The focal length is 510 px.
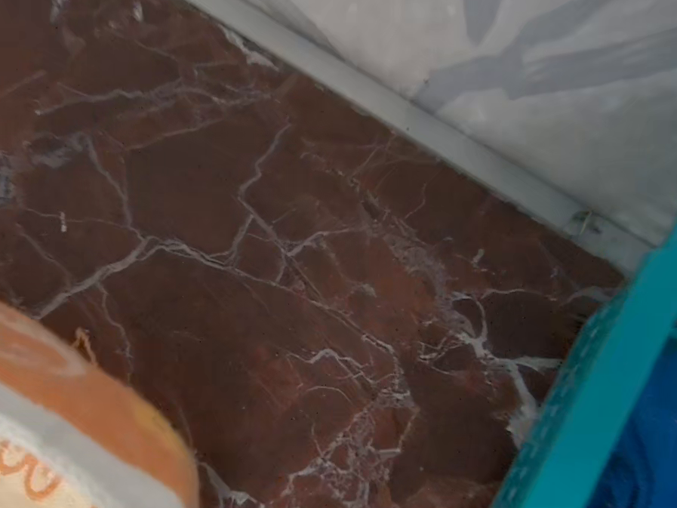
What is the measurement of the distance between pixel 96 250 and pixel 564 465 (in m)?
0.237

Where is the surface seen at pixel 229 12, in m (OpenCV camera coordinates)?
(-0.074, -0.150, 0.341)

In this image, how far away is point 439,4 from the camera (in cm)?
30.6

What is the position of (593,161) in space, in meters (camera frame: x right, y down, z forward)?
(0.135, -0.047, 0.343)

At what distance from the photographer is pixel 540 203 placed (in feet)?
1.140

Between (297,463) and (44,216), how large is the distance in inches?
7.76

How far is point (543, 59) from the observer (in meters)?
0.306

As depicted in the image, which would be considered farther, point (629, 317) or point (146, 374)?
point (146, 374)

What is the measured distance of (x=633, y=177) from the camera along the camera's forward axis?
13.38 inches

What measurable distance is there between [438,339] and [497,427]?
51mm

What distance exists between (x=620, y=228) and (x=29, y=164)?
1.163 ft

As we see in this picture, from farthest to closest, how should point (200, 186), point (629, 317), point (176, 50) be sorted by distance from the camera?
point (176, 50) > point (200, 186) > point (629, 317)

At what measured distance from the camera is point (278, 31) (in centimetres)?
34.9

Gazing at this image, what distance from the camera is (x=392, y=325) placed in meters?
0.303

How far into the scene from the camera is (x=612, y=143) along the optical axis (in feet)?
1.074

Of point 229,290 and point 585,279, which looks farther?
point 585,279

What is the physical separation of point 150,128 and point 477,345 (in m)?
0.223

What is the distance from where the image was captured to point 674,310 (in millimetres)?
216

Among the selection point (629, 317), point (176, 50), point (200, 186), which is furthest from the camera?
point (176, 50)

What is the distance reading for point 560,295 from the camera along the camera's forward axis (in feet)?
1.078

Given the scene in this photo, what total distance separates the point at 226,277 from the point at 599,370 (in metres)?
0.174

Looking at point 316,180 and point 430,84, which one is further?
point 430,84

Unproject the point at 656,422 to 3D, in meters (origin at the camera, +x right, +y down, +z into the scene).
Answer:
(0.148, 0.079, 0.300)
